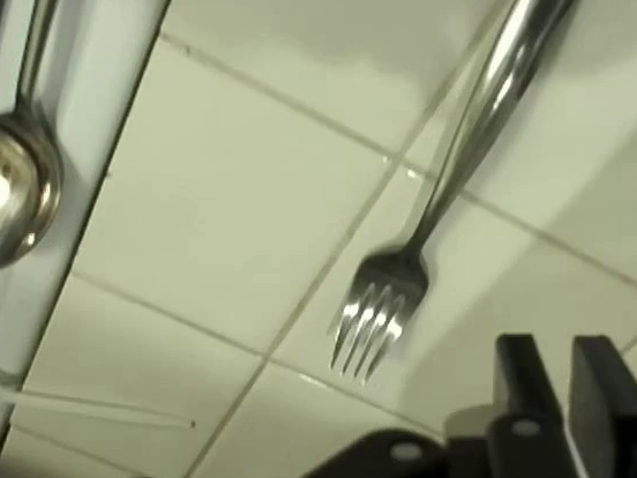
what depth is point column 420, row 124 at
26 cm
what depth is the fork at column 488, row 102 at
25 cm
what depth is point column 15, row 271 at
34 cm
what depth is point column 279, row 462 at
38 cm
